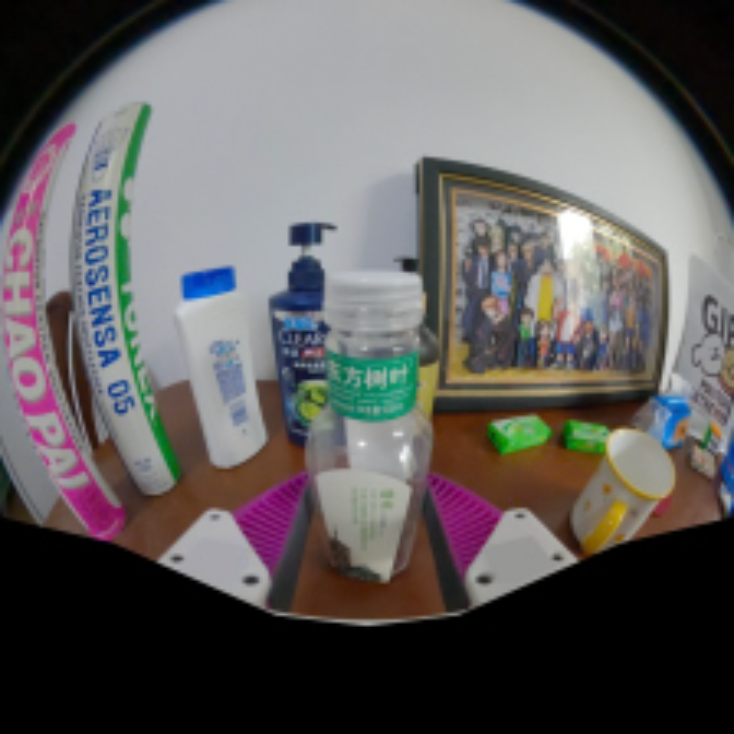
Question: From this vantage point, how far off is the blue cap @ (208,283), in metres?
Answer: It's about 0.210 m away.

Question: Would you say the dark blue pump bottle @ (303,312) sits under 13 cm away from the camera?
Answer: No.

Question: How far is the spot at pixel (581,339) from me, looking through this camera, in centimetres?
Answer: Its depth is about 35.8 cm.

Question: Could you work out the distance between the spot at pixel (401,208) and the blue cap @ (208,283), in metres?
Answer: About 0.294 m apart.

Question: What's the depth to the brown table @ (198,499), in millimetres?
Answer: I'd estimate 224 mm.

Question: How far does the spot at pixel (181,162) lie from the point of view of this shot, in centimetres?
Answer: It's roughly 32.1 cm from the lens.

